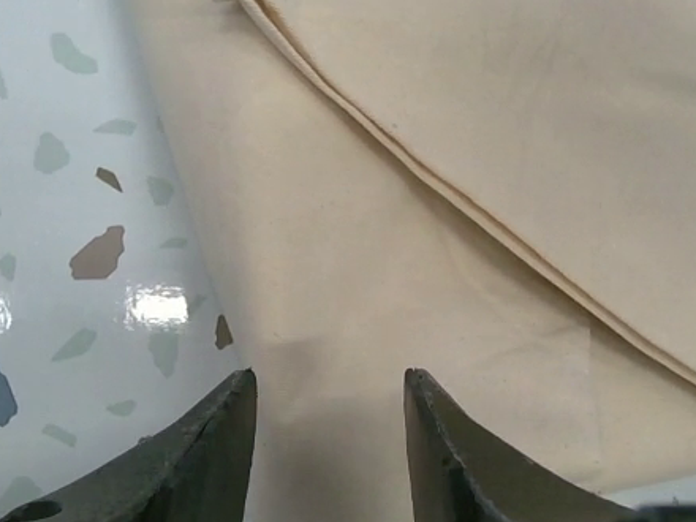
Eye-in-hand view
The distance from the camera to the surface at (176,351) is 20.9 centimeters.
As far as I can tell, the surface at (130,154) is 21.8 centimeters from the camera.
Of the surface at (660,443) and the surface at (299,345), the one farther from the camera is the surface at (660,443).
The surface at (195,22) sits 20.0 centimeters from the camera.
The camera is separated from the surface at (443,323) by 19.6 centimeters.
distance from the surface at (660,443) to the surface at (548,400) is roughly 5.5 centimeters
As far as I can tell, the surface at (548,400) is 19.3 centimeters from the camera.
